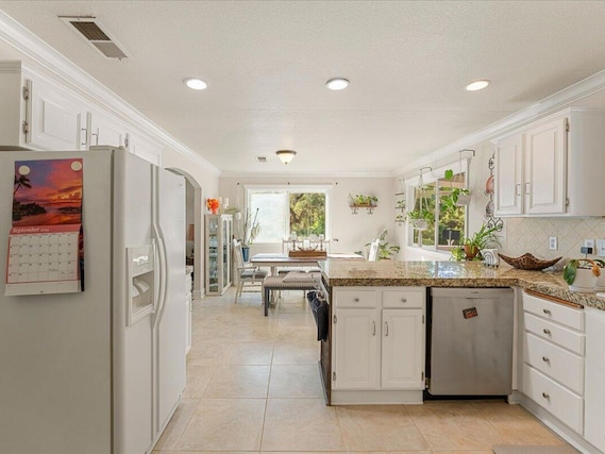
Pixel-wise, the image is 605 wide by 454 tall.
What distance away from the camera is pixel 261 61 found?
223cm

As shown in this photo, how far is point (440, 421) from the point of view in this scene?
2313 millimetres

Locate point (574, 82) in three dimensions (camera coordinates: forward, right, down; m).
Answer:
(2.55, 2.07, -1.10)

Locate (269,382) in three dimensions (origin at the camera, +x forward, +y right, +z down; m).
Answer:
(2.88, -0.28, 1.32)

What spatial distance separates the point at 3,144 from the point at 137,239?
842mm

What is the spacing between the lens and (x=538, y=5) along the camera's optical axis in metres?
1.66

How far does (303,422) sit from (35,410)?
4.95 ft

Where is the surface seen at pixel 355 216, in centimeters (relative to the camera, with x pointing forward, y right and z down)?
(721, 114, -23)

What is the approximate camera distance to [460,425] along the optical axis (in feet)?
7.42

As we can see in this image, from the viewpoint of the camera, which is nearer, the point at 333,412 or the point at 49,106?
the point at 49,106

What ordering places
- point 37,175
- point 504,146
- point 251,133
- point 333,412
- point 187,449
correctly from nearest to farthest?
point 37,175 → point 187,449 → point 333,412 → point 504,146 → point 251,133

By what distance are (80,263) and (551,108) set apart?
11.9ft

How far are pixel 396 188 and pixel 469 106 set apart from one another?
397 centimetres

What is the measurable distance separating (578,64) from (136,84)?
3166 millimetres

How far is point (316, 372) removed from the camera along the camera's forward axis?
3.04m

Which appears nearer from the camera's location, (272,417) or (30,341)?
(30,341)

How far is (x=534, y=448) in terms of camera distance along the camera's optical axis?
2019 millimetres

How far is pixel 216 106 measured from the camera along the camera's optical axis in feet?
10.2

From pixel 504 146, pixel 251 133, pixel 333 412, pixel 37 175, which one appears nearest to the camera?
pixel 37 175

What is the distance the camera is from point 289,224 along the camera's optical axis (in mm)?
7360

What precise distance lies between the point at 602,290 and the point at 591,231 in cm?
73

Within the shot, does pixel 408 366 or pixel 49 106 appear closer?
pixel 49 106

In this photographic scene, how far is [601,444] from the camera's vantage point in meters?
1.80
